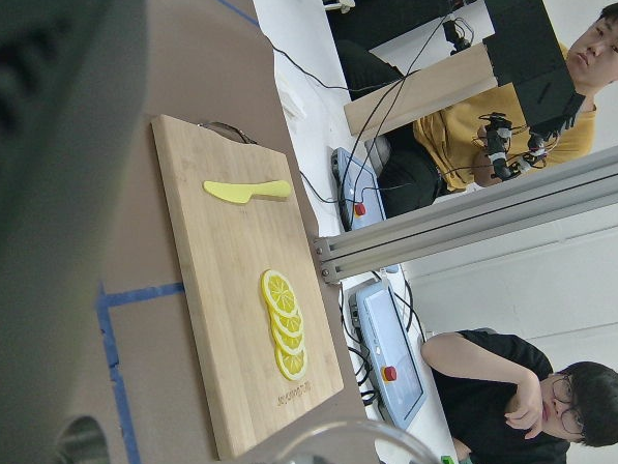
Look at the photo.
Is the separation between the point at <169, 283> and the camera under 20 centimeters? Answer yes or no.
No.
How far does the point at <496, 397> lie from the point of view of this shot? (Unit: centimetres)
That's 128.9 centimeters.
How far is the point at <496, 397> away from the point at <169, 283>? (Unit: centimetres)
That's roughly 113.1 centimeters.
Pick the farther one: the point at <483, 294> or the point at <158, 398>.
I'd go with the point at <483, 294>.
